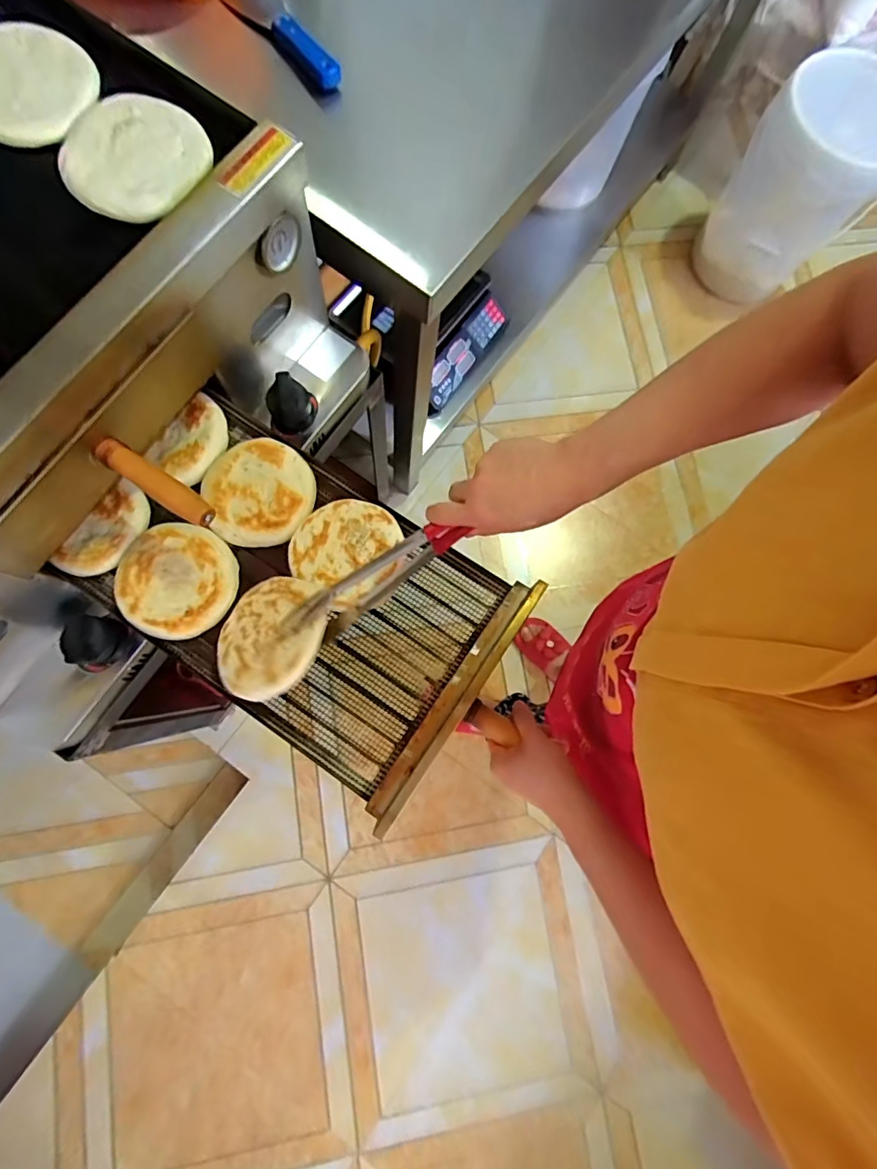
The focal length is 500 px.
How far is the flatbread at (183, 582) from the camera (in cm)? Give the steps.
Endpoints: (113, 581), (239, 581)
True span: about 13.8 cm
Apparent span = 239 - 113 = 126 px
Distance = focal length * true span / apparent span = 500 * 13.8 / 126 = 54.8 cm
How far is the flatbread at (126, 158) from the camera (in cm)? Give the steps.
Endpoints: (57, 156), (214, 157)
True span: about 14.5 cm
Apparent span = sqrt((214 - 57)^2 + (157 - 156)^2) = 157 px
Distance = focal length * true span / apparent span = 500 * 14.5 / 157 = 46.2 cm
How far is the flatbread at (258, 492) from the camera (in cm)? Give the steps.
Endpoints: (200, 491), (317, 491)
True span: about 13.3 cm
Apparent span = 317 - 200 = 117 px
Distance = focal length * true span / apparent span = 500 * 13.3 / 117 = 56.8 cm
